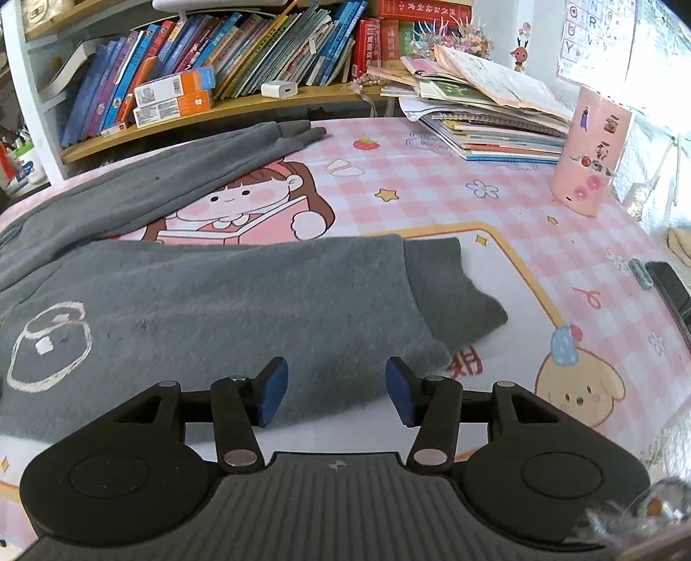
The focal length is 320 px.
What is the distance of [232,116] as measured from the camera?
0.499 metres

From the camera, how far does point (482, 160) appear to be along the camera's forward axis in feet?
1.305

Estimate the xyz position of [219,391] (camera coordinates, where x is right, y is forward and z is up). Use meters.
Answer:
(-0.032, 0.085, -0.029)

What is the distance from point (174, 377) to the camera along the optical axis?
189mm

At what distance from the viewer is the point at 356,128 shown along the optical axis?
464mm

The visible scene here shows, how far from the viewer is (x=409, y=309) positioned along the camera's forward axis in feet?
0.675

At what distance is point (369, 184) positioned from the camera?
0.344 meters

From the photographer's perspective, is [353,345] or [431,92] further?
[431,92]

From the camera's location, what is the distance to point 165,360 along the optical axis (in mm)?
196

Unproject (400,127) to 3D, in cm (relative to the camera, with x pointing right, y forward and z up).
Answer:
(10.9, 47.1, 25.9)

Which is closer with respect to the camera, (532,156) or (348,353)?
(348,353)

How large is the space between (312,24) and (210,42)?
0.604ft

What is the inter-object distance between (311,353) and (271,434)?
0.056m

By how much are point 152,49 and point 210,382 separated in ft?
1.912

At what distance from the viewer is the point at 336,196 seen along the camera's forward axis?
329 mm

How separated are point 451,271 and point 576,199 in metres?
0.262

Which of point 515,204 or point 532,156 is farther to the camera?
point 532,156

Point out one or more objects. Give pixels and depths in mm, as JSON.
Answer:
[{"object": "ribbed cuff", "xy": [449, 289], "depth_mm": 212}, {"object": "pink cup", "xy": [592, 151], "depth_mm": 265}]
